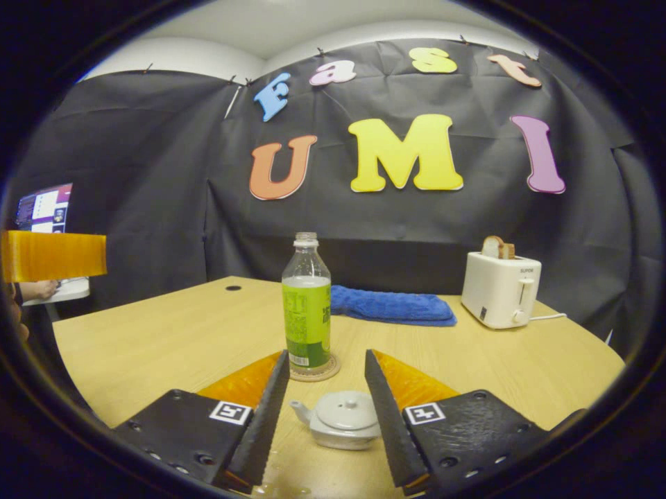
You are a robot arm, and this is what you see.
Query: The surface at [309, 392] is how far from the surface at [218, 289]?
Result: About 59.5cm.
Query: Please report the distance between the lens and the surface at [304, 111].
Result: About 79.5cm.
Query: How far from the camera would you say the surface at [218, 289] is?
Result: About 69.4cm.
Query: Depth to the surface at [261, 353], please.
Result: About 32.1cm.
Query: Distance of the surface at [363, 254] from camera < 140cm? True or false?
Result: True.
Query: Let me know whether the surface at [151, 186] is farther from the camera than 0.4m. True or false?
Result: True.
